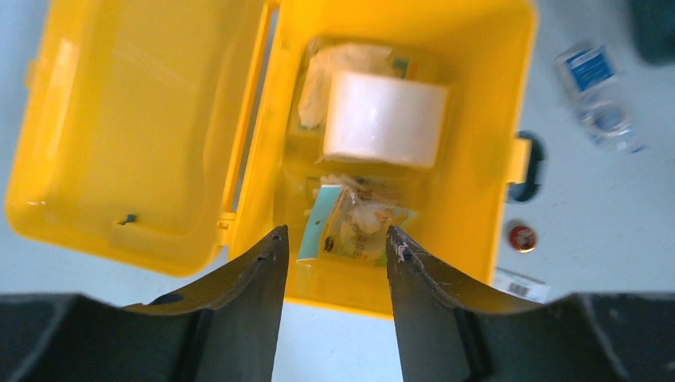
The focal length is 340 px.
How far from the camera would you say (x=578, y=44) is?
1.130 feet

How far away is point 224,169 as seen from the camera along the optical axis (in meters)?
0.204

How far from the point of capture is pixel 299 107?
30.3 centimetres

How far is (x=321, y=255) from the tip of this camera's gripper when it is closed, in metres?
0.166

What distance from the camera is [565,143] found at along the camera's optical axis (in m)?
0.340

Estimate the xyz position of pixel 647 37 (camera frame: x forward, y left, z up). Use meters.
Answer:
(0.334, -0.302, 0.151)

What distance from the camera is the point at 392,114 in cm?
27.9

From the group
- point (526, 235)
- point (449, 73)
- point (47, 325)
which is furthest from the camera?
point (526, 235)

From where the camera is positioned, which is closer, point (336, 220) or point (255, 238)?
point (255, 238)

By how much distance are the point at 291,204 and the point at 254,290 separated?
228 mm

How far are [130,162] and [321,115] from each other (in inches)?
5.91

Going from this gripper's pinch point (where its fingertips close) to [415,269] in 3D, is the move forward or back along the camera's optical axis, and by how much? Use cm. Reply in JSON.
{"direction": "back", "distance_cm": 5.4}

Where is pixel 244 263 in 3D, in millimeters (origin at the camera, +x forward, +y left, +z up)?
(101, 28, -21)

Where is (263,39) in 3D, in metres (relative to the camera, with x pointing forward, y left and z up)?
(0.209, 0.047, 0.093)

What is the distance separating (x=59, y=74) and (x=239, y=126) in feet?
0.482

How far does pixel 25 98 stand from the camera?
0.308 metres

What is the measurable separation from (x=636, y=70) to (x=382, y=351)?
0.382 m

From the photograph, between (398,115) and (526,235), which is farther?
(526,235)

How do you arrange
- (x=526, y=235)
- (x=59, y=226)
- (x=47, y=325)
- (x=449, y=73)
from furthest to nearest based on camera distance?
(x=526, y=235) > (x=449, y=73) > (x=59, y=226) > (x=47, y=325)

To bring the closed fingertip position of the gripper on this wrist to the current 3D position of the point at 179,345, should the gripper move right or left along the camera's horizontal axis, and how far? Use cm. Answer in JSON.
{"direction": "left", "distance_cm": 2.2}

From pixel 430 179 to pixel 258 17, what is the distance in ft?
0.621

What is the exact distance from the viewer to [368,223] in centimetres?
28.9

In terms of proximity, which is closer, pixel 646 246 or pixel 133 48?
pixel 133 48

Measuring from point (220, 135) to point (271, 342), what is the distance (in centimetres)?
14.4

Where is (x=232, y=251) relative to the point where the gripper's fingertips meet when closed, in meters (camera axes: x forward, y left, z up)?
(0.047, 0.060, -0.015)

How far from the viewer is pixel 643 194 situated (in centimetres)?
34.5

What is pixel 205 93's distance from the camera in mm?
233
